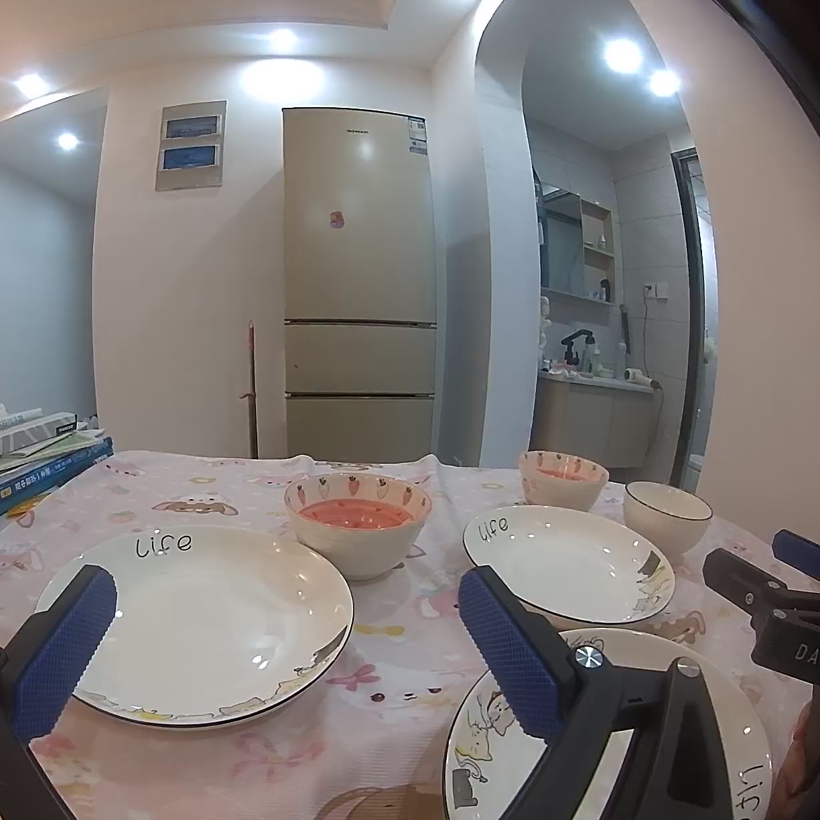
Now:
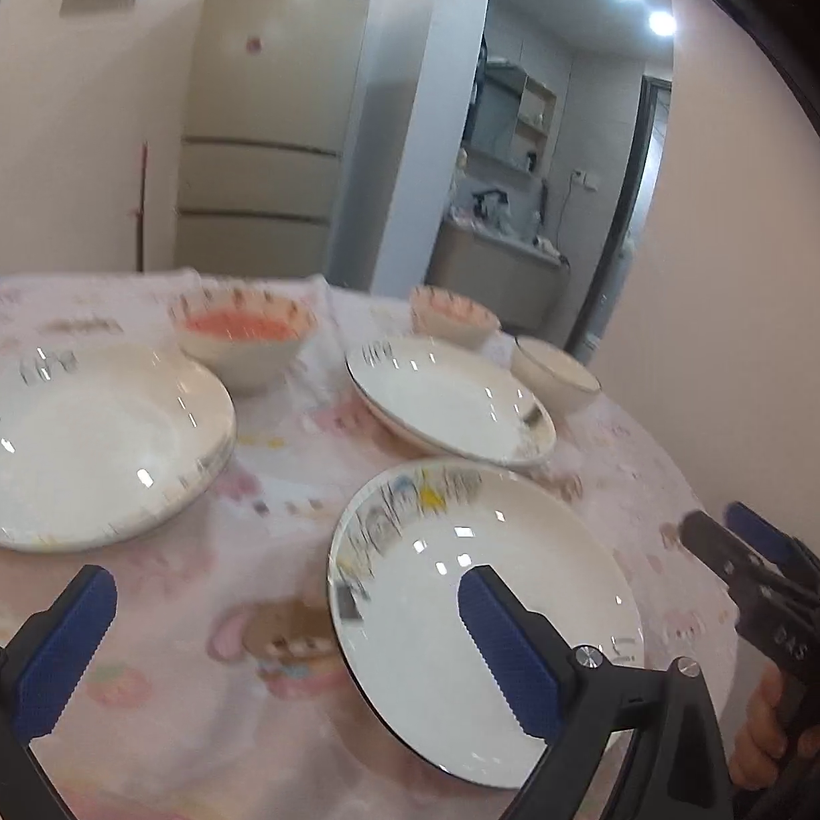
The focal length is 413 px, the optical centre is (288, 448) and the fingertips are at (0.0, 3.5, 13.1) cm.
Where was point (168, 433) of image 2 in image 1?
[282, 619]
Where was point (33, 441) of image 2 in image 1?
[144, 615]
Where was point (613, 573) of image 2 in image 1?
[740, 704]
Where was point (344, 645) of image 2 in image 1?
out of view
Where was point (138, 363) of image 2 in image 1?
[254, 549]
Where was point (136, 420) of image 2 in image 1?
[250, 605]
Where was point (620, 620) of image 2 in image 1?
[747, 749]
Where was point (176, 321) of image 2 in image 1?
[293, 509]
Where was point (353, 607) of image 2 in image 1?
[468, 791]
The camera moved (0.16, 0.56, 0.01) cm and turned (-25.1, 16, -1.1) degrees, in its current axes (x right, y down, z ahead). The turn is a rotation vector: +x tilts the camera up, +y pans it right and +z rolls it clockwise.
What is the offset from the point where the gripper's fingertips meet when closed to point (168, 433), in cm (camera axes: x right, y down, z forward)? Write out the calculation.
In image 1: (282, 619)
Lens distortion: small
Corrected for the turn = (282, 619) rotated by (25.1, -16, 1.1) degrees = (165, 430)
Shift in x = 165 - 168 = -3 px, too small to triangulate
Depth by eye ≈ 26.6 cm
Right of the camera ≈ -8.0 cm
Down from the camera ≈ -1.0 cm
Offset = (right, down, depth) - fingertips = (-8.0, -1.0, 26.6) - (0.0, 3.5, 13.1) = (-8.0, -4.5, 13.5) cm
Between the fingers? no
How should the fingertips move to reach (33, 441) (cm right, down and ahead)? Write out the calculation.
In image 1: (144, 615)
Lens distortion: too large to triangulate
Depth by eye ≈ 23.8 cm
Right of the camera ≈ -17.1 cm
Down from the camera ≈ -0.4 cm
Offset = (right, down, depth) - fingertips = (-17.1, -0.4, 23.8) - (0.0, 3.5, 13.1) = (-17.1, -3.9, 10.7) cm
Between the fingers? no
